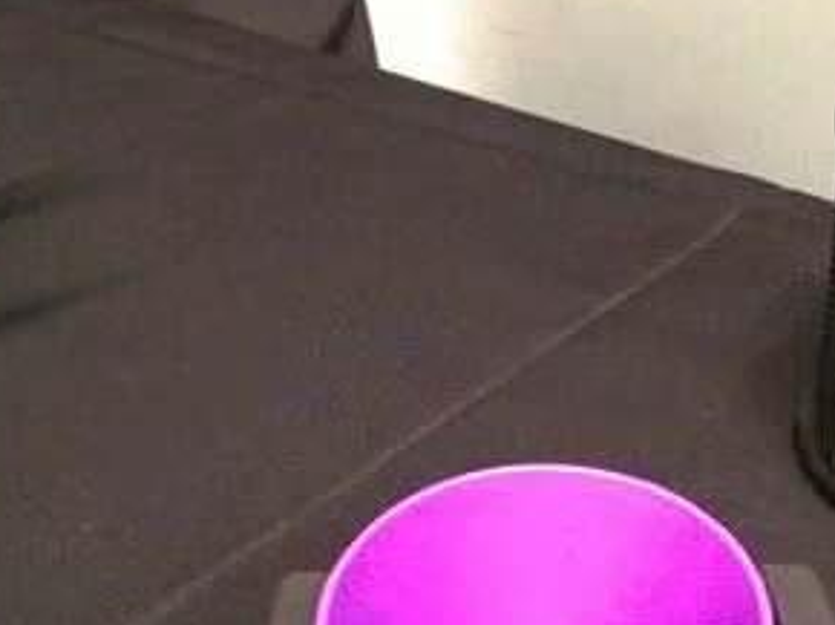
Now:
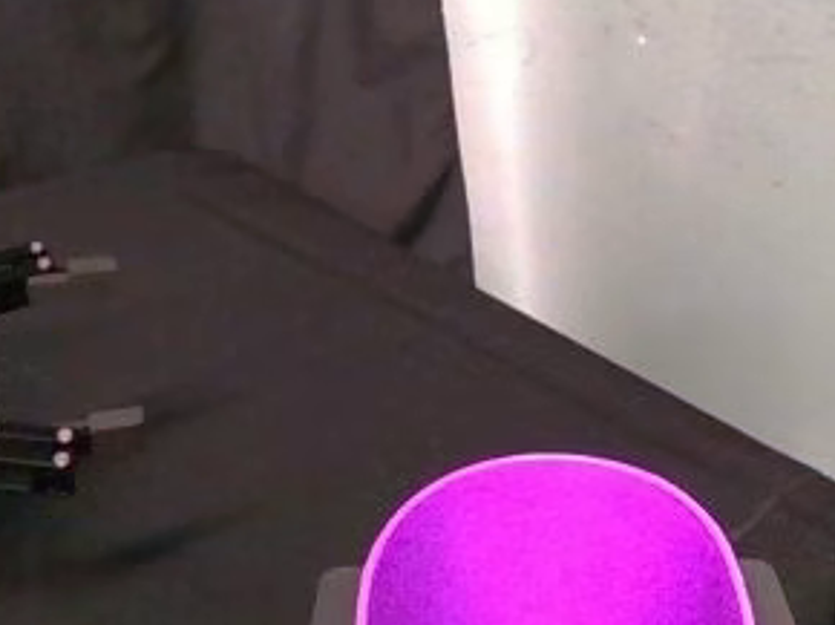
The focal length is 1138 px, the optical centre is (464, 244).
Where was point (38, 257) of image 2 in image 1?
out of view
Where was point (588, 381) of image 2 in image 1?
[518, 133]
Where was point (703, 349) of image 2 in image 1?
hidden
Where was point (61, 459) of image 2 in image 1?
out of view
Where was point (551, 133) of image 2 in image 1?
out of view
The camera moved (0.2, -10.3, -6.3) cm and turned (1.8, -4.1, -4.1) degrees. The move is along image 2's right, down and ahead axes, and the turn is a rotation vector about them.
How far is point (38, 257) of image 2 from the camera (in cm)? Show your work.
Same point in image 1: out of view, so can't triangulate
Depth ≈ 44.7 cm
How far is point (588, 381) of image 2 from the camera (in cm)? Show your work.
Same point in image 1: (518, 133)
Lens distortion: small
With the camera's turn undone = (518, 133) rotated by (-1.8, 4.1, 4.1) degrees = (606, 175)
Shift in y = 175 - 381 = -206 px
Pixels from centre = 175 - 244 = -69 px
Depth = (focal length · move down - pixels from centre · move ahead) / shift = (1138 · (-10.3) - (-69) · (-6.3)) / (-206) = (-11721.4 - 434.7) / (-206) = -12156.1 / (-206) = 59.0 cm
